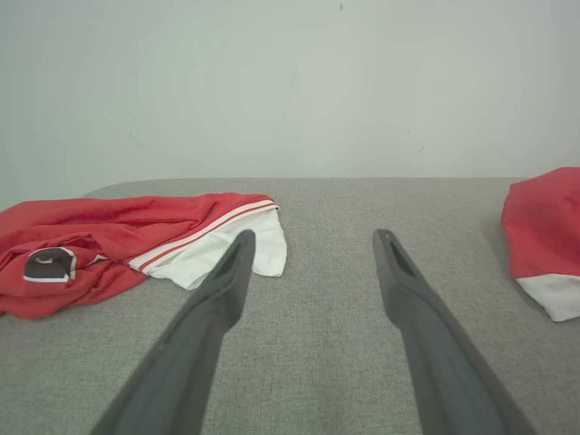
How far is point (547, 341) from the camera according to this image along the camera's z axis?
0.195m

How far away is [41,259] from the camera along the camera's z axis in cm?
22.7

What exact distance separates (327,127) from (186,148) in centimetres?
29.8

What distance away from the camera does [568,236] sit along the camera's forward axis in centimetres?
21.8

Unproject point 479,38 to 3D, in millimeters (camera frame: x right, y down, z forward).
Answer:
(352, -334, 521)

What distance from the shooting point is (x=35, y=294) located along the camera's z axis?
221mm

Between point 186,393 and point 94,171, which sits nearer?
point 186,393

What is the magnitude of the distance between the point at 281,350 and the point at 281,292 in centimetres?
5.2

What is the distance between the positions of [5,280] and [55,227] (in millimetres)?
59

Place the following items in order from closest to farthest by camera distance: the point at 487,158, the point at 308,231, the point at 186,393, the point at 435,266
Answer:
the point at 186,393, the point at 435,266, the point at 308,231, the point at 487,158

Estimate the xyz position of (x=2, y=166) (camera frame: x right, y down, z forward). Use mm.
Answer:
(-633, -113, 660)

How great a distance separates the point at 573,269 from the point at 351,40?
500 mm

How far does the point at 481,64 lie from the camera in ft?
1.775

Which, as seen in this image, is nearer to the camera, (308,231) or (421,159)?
(308,231)

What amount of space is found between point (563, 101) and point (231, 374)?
79.8cm

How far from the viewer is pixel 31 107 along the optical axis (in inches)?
23.63

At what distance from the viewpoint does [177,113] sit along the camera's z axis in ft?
1.977

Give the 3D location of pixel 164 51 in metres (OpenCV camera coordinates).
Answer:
(-0.229, -0.302, 0.552)

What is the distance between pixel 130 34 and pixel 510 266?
0.674 meters

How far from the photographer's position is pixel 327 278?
0.841 feet

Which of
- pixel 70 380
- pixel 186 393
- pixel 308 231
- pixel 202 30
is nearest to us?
pixel 186 393

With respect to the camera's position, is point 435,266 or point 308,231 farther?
point 308,231

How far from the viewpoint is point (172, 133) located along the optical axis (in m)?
0.622
